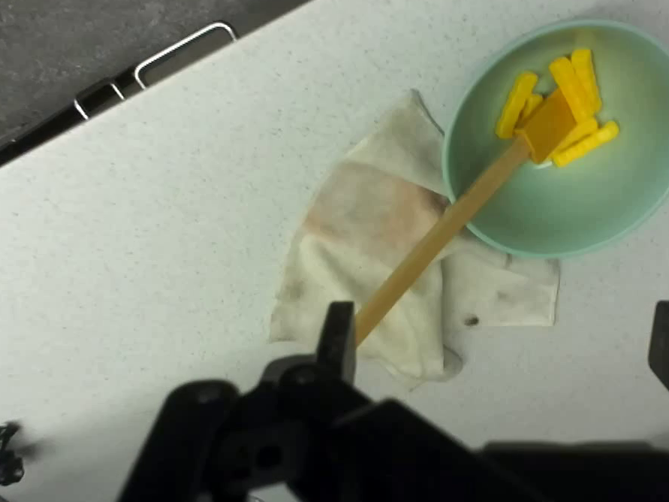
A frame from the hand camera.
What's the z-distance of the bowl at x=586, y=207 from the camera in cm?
43.3 centimetres.

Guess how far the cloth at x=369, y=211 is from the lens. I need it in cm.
49.0 centimetres.

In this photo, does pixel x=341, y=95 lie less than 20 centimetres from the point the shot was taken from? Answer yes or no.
No.

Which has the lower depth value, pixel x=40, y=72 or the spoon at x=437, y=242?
The spoon at x=437, y=242.

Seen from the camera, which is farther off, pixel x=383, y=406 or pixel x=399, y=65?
Pixel x=399, y=65.

